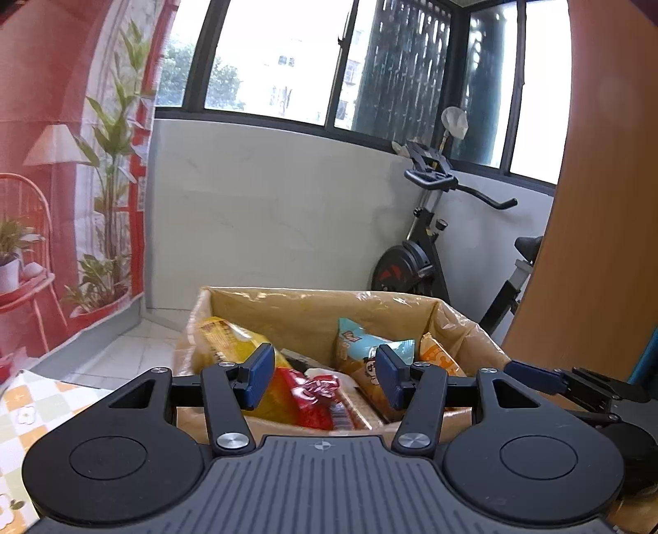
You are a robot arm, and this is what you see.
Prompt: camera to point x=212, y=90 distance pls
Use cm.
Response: about 129.3 cm

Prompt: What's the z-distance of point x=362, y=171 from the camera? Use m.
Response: about 1.550 m

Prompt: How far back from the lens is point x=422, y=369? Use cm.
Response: about 9.9 cm

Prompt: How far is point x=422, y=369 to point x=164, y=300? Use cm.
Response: about 164.3 cm

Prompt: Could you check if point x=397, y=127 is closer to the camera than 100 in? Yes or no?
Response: yes

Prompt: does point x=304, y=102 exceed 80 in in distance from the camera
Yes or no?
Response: no

